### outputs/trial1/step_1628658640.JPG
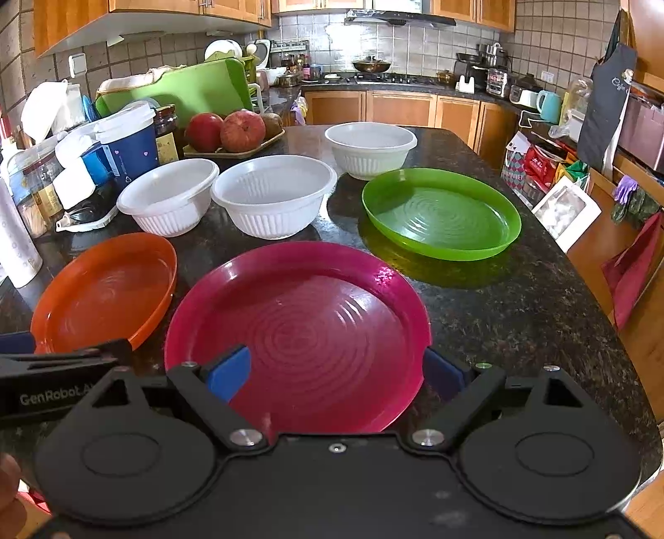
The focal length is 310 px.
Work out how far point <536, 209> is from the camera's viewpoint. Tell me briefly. The z-distance from the camera to point <536, 209> is 1.372 metres.
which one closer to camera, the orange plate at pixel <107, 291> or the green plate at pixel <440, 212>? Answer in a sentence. Of the orange plate at pixel <107, 291> and the green plate at pixel <440, 212>, the camera is closer to the orange plate.
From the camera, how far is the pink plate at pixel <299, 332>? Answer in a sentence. Along the camera's viewing axis, the pink plate at pixel <299, 332> is 0.228 metres out.
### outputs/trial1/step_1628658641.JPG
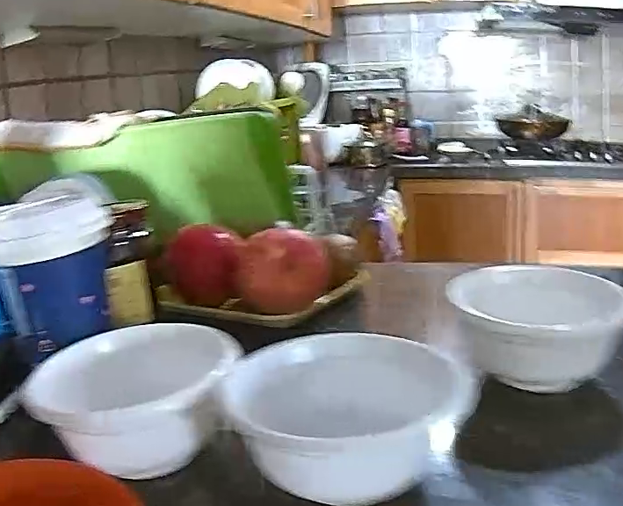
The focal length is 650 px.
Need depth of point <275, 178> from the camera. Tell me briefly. Point <275, 178> sits 0.745 metres from the camera.
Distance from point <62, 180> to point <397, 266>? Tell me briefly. Point <397, 266> and point <62, 180> are 0.385 metres apart.
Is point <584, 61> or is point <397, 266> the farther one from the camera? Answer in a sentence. Of point <584, 61> and point <397, 266>, the camera is farther from point <584, 61>.
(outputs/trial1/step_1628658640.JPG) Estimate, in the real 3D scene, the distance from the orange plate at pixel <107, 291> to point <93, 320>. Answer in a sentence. The orange plate at pixel <107, 291> and point <93, 320> sit about 0.040 metres from each other.
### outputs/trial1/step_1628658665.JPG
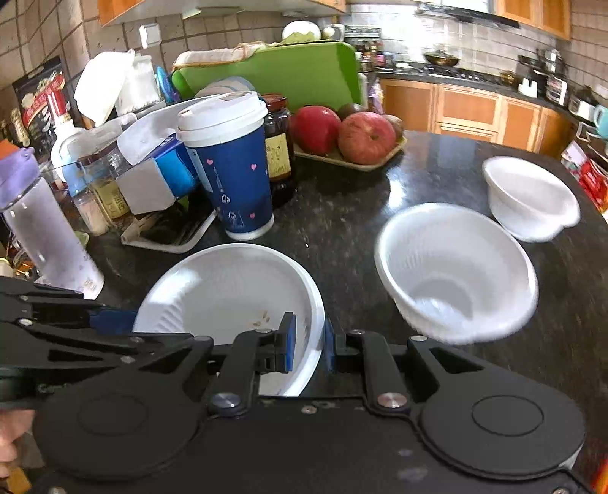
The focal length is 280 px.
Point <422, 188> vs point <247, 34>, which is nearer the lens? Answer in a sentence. Out of point <422, 188> and point <247, 34>, closest to the camera is point <422, 188>.
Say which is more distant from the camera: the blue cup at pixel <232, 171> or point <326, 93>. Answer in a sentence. For the blue cup at pixel <232, 171> versus point <326, 93>, the deeper object is point <326, 93>.
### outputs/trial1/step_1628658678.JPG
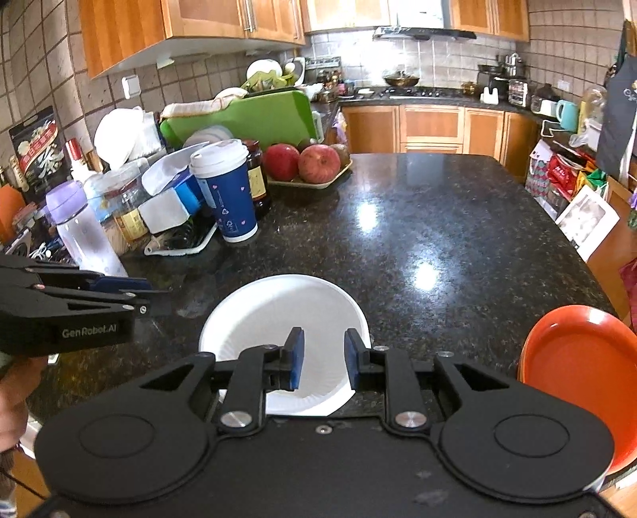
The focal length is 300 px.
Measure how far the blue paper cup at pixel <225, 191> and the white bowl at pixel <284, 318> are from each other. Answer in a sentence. The direct distance between the blue paper cup at pixel <225, 191> and the white bowl at pixel <284, 318> works out to 0.237 metres.
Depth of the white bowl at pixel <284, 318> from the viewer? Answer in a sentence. The distance from the camera to the white bowl at pixel <284, 318> is 0.256 metres.
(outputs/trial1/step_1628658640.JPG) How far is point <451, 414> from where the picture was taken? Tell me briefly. The picture puts point <451, 414> at a depth of 0.062 metres.
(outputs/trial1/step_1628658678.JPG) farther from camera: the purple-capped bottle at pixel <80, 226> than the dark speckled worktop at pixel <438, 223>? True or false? False.
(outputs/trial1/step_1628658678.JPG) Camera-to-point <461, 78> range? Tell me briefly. Looking through the camera, point <461, 78> is about 2.475 metres away.
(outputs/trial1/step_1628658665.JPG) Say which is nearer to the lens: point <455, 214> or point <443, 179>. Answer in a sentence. Point <455, 214> and point <443, 179> differ in depth, and the closer of them is point <455, 214>.
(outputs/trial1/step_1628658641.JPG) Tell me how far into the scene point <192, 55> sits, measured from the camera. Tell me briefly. Point <192, 55> is at a depth of 2.195 metres.
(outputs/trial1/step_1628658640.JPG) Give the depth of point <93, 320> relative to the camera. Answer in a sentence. By my estimate, point <93, 320> is 0.235 metres from the camera.
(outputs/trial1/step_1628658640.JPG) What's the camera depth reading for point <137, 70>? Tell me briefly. The depth of point <137, 70> is 0.993 metres.
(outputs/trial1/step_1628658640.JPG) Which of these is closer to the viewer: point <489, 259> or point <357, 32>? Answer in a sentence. Point <489, 259> and point <357, 32> differ in depth, and the closer of them is point <489, 259>.
